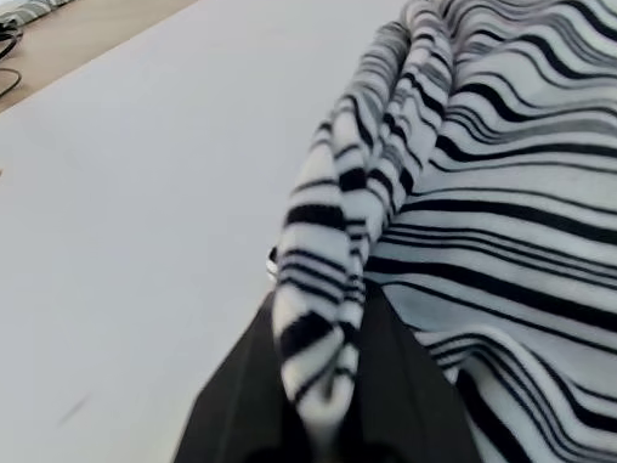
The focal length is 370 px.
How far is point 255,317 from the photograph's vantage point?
6.9 centimetres

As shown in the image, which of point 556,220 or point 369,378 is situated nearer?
point 369,378

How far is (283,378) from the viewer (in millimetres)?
57

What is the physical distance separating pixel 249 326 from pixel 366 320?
2.2 cm

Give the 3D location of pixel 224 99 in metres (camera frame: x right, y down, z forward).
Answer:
(-0.063, -0.097, 0.284)

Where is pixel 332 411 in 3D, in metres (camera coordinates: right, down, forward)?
(0.004, 0.028, 0.055)

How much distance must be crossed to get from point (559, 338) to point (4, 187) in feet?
1.122

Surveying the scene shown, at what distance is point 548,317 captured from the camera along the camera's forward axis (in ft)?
0.261

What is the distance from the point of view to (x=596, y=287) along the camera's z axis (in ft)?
0.267

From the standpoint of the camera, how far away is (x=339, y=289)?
0.064m

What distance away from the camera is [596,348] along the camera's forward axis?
78 millimetres

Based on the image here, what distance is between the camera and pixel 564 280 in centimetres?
8.3

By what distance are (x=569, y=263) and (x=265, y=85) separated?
0.248m

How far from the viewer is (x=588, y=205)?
8.9 cm

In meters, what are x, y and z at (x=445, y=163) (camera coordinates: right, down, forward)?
(0.038, -0.019, 0.106)

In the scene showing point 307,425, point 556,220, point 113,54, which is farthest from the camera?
point 113,54

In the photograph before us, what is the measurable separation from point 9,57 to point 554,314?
0.718 meters

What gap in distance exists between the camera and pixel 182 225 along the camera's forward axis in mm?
197

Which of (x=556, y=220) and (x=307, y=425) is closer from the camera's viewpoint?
(x=307, y=425)

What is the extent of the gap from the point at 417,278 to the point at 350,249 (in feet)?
0.094

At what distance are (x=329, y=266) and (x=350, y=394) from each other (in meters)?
0.022

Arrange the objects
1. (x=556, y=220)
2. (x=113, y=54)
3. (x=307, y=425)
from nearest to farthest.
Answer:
(x=307, y=425)
(x=556, y=220)
(x=113, y=54)
